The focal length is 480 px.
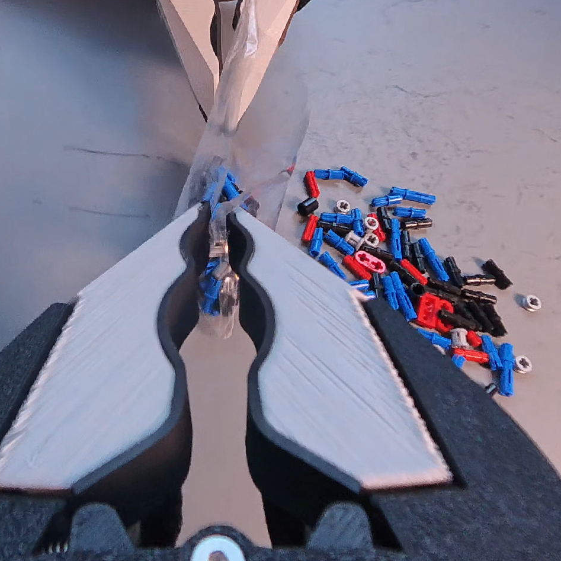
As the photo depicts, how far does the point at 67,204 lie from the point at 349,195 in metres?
0.144

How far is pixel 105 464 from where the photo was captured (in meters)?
0.065

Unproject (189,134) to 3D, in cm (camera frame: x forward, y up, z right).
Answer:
(25.0, 8.0, -5.0)

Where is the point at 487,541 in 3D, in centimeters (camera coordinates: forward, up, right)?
(6.3, -3.1, 2.4)

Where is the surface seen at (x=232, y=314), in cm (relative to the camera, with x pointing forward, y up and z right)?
(20.4, -1.4, -2.2)

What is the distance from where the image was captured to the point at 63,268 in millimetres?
197

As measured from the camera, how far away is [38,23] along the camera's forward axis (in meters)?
0.259

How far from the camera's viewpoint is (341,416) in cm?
7.6

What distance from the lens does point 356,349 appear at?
8.8 cm

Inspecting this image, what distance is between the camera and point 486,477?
0.229ft

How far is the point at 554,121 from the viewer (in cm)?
33.0

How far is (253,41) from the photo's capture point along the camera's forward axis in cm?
19.4

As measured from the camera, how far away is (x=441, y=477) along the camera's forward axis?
0.228ft
